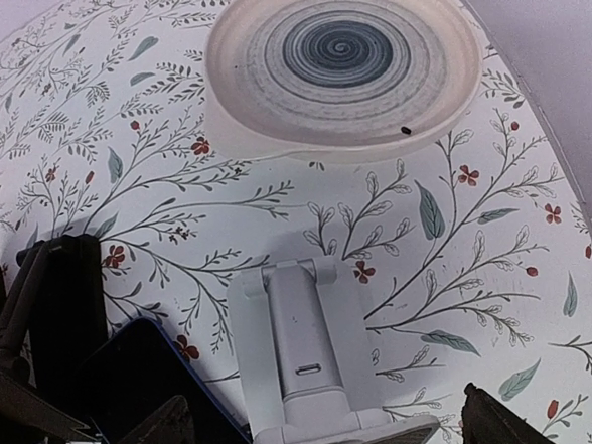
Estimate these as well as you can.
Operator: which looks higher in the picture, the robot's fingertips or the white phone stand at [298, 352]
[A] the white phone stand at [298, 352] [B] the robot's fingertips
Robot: A
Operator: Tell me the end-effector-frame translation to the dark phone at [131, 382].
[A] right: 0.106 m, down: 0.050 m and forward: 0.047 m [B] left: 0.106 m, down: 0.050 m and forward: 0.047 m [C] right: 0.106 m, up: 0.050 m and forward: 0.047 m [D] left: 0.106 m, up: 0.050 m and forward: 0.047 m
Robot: B
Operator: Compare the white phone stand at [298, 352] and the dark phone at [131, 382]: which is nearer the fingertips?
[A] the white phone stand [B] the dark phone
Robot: A
